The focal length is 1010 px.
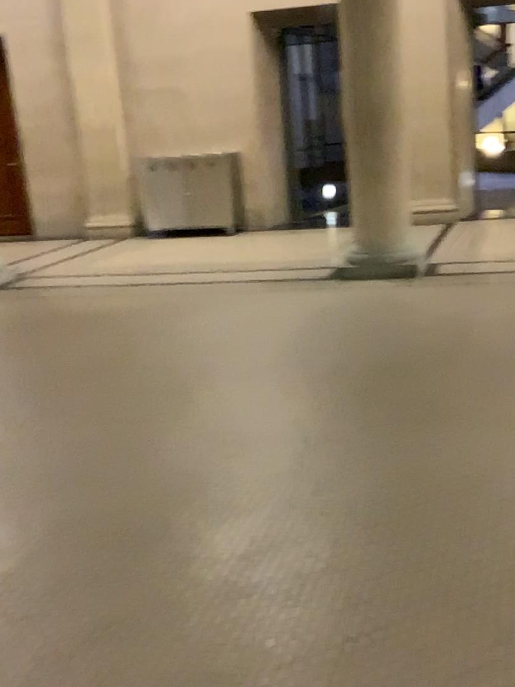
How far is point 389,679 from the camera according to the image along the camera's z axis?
274cm

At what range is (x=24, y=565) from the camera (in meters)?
3.66

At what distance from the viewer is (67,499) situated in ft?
14.0

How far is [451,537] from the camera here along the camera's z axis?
359 centimetres

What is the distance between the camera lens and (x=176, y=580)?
345 centimetres

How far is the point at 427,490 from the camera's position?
4.04 m

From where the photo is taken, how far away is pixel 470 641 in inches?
114

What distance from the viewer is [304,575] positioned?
11.2 feet

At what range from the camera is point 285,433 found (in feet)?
16.0
